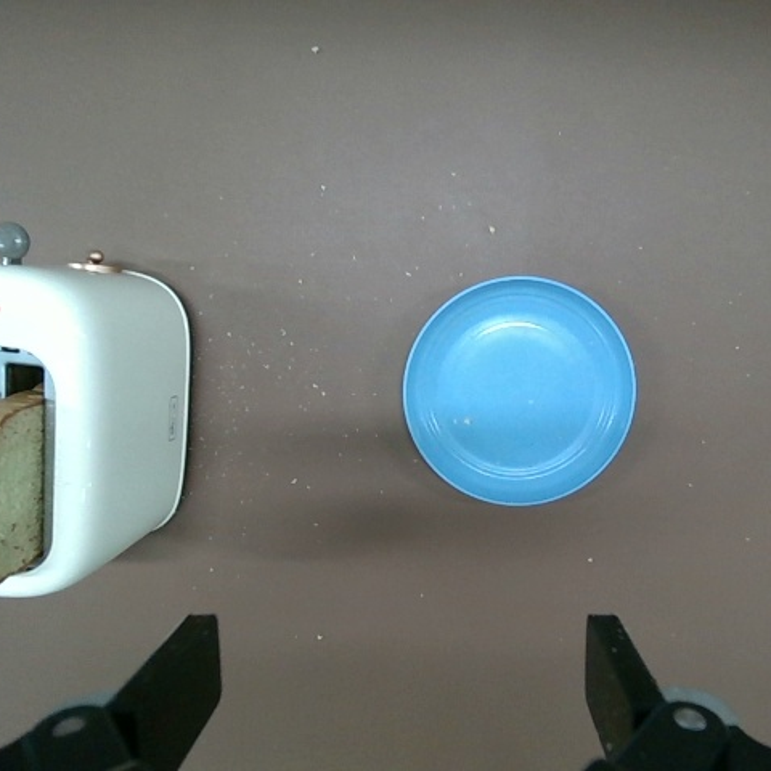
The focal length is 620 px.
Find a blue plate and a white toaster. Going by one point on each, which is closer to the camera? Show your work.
Blue plate: at (519, 381), depth ≈ 54.8 cm
White toaster: at (93, 330), depth ≈ 40.2 cm
Comparison: 40.2 < 54.8
Closer: white toaster
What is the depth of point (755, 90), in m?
0.520
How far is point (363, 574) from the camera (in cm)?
58.1
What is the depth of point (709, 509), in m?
0.572
